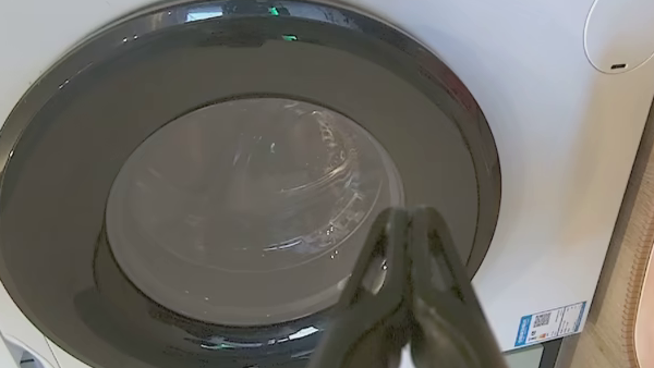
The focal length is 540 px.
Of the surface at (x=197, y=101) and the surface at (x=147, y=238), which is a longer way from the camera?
The surface at (x=147, y=238) is further.
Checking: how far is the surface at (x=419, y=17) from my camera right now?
About 18.5 inches.
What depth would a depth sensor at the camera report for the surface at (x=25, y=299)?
I'd say 21.2 inches.
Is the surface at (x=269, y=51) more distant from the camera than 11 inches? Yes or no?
Yes.
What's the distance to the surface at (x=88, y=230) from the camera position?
I'd estimate 21.0 inches.
